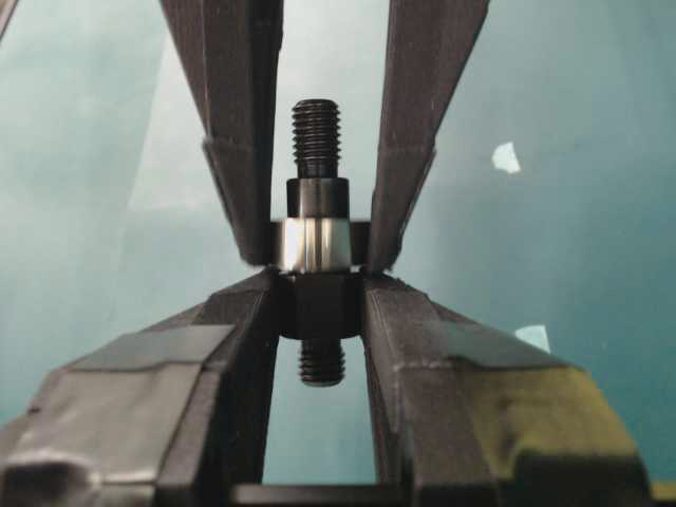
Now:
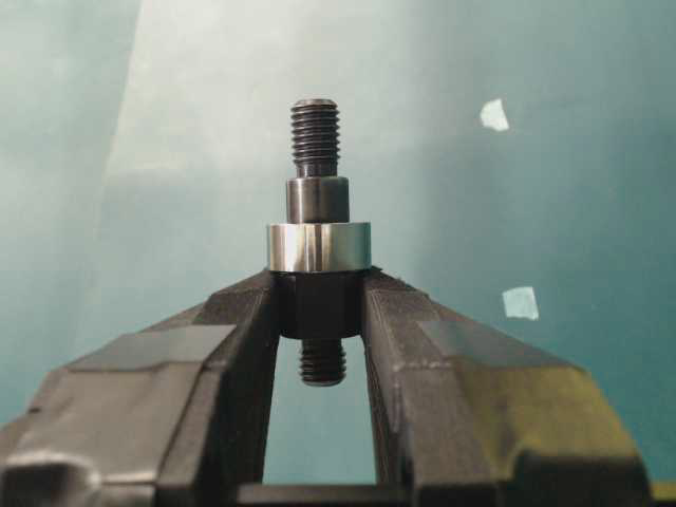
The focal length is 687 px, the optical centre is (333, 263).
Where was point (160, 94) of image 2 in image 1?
[180, 134]
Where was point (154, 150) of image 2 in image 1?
[174, 187]
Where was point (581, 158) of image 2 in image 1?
[591, 200]
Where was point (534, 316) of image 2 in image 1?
[546, 350]
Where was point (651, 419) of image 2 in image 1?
[664, 458]
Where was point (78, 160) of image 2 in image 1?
[99, 196]
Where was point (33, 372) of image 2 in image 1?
hidden
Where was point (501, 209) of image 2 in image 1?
[512, 249]
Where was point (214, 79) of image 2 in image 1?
hidden
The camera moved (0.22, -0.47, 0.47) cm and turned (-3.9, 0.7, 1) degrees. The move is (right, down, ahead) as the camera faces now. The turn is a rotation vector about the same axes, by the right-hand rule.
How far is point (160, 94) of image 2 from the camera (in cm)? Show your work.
Match in image 1: (180, 134)
Lens distortion: small
With the camera's turn undone = (180, 134) rotated by (3.9, -0.7, -1) degrees = (166, 87)
Shift in y = 87 - 94 = -7 px, too small to triangulate
Depth: about 34.4 cm
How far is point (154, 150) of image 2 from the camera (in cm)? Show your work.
Match in image 1: (174, 187)
Lens distortion: small
With the camera's turn undone = (174, 187) rotated by (3.9, -0.7, -1) degrees = (162, 142)
Shift in x = 162 - 154 = 8 px, too small to triangulate
Depth: about 32.8 cm
